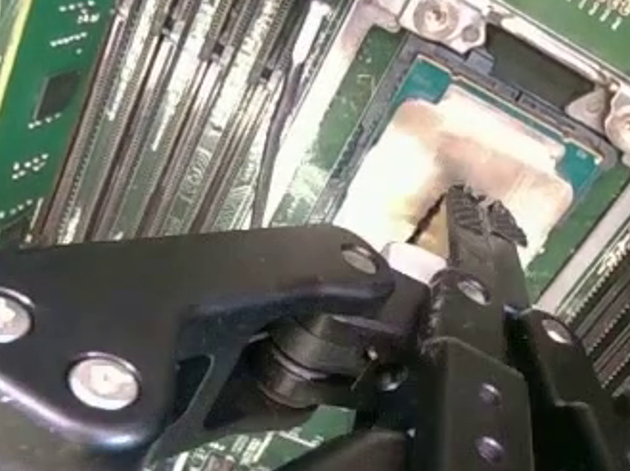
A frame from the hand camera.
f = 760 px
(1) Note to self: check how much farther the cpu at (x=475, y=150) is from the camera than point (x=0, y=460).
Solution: The cpu at (x=475, y=150) sits 8.8 centimeters further back.
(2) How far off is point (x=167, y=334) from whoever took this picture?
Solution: It's about 8.1 centimeters away.
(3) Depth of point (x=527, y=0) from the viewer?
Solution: The depth is 14.7 centimeters.
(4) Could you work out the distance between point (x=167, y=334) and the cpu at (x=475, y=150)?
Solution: Roughly 9.3 centimeters in a straight line.
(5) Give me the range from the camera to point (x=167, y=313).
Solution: About 8.3 centimeters from the camera.
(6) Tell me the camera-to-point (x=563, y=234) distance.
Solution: Around 16.9 centimeters.
